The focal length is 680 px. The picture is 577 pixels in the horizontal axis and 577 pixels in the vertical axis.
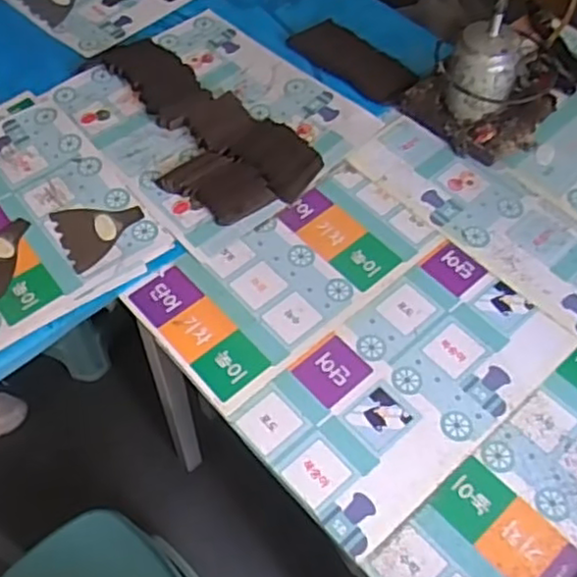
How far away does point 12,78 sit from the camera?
1154mm

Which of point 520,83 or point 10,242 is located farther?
point 520,83

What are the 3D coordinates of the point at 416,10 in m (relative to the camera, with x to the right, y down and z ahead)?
(0.281, -0.614, 1.532)

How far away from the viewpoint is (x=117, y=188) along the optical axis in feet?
3.416

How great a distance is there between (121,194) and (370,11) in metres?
0.553

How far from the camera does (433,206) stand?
1.055m

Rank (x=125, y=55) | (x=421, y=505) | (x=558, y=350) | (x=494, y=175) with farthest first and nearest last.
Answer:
(x=125, y=55), (x=494, y=175), (x=558, y=350), (x=421, y=505)

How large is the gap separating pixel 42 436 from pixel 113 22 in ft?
3.123

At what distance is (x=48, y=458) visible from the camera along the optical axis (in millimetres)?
1597

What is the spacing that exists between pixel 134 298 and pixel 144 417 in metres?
0.736

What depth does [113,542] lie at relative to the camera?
1023 millimetres

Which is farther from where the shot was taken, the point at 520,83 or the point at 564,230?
the point at 520,83

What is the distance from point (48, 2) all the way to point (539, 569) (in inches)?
48.12

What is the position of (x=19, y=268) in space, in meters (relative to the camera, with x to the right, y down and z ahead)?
(-0.385, -0.029, 0.958)

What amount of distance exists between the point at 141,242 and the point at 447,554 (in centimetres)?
57.8

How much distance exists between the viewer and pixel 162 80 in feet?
3.771

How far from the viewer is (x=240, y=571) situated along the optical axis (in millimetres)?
1527

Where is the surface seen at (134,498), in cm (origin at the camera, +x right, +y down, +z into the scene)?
(-36.5, 49.8, 160.7)

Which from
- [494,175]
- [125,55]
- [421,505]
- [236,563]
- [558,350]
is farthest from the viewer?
[236,563]

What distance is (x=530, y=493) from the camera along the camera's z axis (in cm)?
84.2

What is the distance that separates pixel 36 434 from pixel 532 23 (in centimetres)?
135.2

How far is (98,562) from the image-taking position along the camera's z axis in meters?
1.012

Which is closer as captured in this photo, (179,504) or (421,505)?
(421,505)
